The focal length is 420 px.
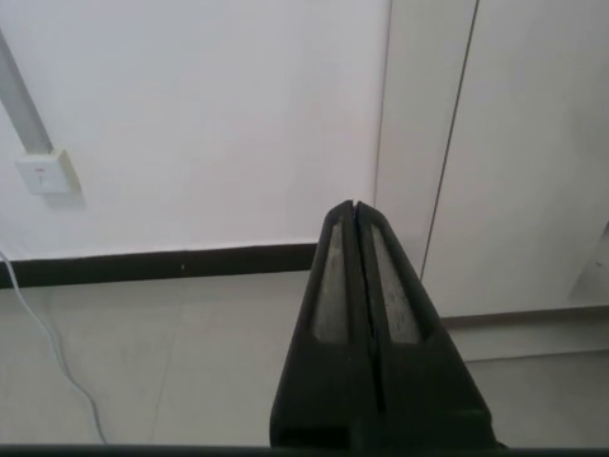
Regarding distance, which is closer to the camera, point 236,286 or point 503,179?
point 503,179

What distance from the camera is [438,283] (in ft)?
1.613

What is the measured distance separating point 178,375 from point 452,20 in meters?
0.571

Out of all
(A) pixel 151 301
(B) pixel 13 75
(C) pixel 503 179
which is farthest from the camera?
(A) pixel 151 301

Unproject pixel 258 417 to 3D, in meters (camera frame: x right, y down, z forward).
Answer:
(-0.064, 0.261, 0.570)

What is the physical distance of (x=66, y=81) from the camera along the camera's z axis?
548 millimetres

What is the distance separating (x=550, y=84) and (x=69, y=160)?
24.10 inches

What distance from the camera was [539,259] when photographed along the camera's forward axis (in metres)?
0.487

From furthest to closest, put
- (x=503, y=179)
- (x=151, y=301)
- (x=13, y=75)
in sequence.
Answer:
(x=151, y=301) > (x=13, y=75) > (x=503, y=179)

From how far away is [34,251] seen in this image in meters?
0.692

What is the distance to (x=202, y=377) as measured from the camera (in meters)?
0.615

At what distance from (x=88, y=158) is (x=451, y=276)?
20.76 inches

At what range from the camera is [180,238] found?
2.293 ft

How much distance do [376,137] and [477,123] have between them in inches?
10.55

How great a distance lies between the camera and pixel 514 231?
453 mm

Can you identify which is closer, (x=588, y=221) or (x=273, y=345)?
(x=588, y=221)

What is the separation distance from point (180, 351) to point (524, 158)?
543 mm

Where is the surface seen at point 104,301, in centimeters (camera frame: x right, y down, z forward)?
(-33.9, 12.4, 70.9)

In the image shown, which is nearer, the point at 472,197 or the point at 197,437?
the point at 472,197

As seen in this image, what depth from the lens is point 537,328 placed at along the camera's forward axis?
0.646m

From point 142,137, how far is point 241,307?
0.307 m

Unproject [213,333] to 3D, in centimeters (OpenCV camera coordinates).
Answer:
(-14.5, 16.8, 66.6)

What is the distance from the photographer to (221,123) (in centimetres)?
59.5
